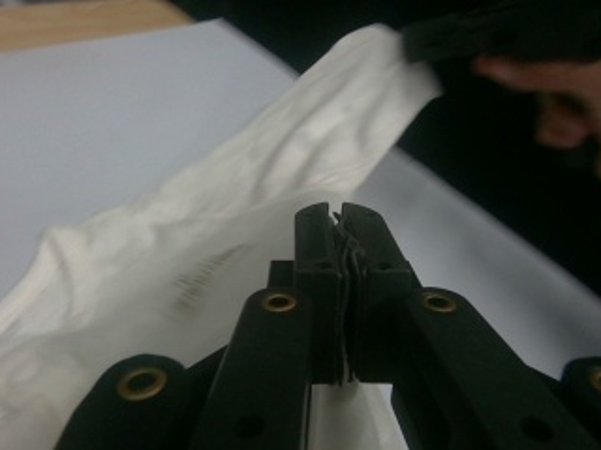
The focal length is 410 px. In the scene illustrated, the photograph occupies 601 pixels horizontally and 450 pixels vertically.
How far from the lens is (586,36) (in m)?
0.215

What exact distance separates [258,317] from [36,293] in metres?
0.160

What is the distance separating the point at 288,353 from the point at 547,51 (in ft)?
0.812

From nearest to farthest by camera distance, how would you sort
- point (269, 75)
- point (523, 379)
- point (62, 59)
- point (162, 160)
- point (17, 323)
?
point (523, 379)
point (17, 323)
point (162, 160)
point (62, 59)
point (269, 75)

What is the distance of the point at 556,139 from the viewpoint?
268mm

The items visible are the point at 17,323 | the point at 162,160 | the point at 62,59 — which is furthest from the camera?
the point at 62,59

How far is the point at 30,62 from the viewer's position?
28.8cm

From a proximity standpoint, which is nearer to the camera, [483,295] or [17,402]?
[17,402]

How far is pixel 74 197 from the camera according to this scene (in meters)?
0.224

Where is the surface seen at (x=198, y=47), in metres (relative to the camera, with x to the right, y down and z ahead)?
(-0.096, -0.166, 0.377)

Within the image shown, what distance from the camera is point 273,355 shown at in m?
0.060

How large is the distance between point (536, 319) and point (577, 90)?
0.153m

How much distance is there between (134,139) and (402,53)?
193mm

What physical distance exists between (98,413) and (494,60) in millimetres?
278

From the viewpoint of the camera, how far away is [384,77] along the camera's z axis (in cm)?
27.1

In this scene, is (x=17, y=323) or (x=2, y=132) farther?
(x=2, y=132)

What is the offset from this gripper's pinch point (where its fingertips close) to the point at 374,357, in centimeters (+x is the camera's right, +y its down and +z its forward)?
(0.5, 1.9, -3.2)

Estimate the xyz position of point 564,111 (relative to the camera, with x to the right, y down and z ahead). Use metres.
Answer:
(0.166, -0.071, 0.256)

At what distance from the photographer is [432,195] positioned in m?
0.340

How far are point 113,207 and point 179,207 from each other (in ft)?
0.117

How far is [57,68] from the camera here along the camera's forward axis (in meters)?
0.292

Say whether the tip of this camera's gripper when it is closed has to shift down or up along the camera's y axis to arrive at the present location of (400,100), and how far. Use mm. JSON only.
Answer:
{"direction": "up", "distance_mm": 86}

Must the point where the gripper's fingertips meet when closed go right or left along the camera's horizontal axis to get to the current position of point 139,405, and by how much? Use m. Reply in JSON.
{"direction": "left", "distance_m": 0.030}

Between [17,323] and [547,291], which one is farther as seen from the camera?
[547,291]

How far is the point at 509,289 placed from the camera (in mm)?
296

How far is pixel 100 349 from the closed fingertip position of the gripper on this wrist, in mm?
124

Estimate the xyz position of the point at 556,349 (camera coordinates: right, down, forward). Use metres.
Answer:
(0.172, 0.084, 0.273)
